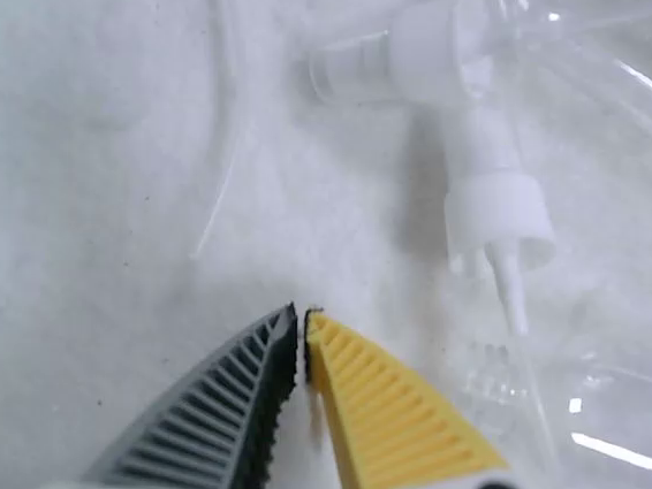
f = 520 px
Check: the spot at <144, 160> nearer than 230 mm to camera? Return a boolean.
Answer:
true
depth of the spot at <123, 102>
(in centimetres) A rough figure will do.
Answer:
16
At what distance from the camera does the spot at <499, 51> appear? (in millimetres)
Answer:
139
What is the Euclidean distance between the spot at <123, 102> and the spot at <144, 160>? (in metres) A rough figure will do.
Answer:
0.02
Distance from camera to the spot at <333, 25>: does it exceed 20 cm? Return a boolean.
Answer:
false
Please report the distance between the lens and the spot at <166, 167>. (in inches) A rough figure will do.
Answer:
6
